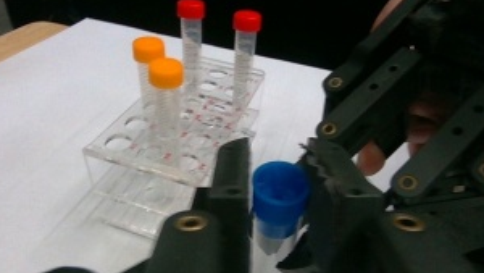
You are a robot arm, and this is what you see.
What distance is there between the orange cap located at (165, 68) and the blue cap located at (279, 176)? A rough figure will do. Somewhere around 13 centimeters.
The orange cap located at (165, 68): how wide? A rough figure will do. Probably around 2 centimeters.
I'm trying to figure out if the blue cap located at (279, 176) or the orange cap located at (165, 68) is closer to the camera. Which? It looks like the blue cap is nearer.
